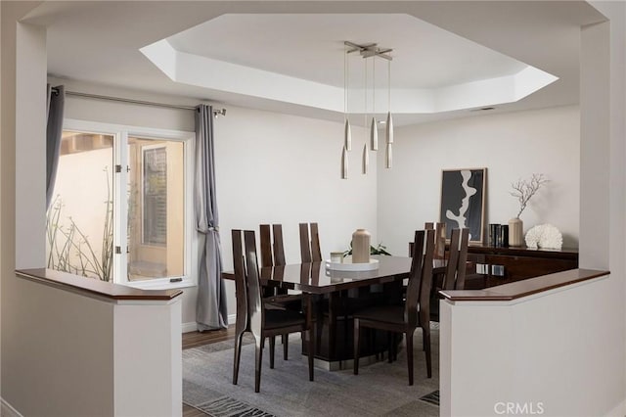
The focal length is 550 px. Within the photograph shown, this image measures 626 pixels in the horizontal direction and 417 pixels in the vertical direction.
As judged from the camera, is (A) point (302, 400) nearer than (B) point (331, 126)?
Yes

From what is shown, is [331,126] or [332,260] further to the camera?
[331,126]

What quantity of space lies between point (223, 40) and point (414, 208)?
383 centimetres

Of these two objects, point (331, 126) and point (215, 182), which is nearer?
point (215, 182)

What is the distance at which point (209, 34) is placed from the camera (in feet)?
14.8

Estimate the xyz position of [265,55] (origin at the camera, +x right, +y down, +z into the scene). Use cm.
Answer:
(-44, -142, 514)

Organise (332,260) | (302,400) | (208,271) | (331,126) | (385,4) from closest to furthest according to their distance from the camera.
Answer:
(385,4)
(302,400)
(332,260)
(208,271)
(331,126)

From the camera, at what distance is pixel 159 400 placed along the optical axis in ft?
8.43

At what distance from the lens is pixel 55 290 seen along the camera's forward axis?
3.00 metres

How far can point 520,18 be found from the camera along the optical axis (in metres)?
3.23

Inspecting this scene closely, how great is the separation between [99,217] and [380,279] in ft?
9.06

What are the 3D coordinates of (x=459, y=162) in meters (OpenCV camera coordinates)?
(1.86, -0.58, 7.05)

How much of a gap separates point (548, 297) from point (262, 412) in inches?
74.1

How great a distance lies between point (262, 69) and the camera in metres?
5.66

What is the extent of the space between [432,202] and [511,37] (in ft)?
12.7

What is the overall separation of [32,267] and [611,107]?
3.68m

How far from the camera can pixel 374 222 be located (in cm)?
796

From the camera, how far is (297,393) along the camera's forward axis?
3.89m

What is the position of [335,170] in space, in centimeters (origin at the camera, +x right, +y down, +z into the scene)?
(29, -50, 740)

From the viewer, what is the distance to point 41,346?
10.2ft

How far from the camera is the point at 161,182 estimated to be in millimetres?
5699

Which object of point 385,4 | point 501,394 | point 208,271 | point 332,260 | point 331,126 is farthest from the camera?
point 331,126

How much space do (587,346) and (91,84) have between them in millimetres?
4482
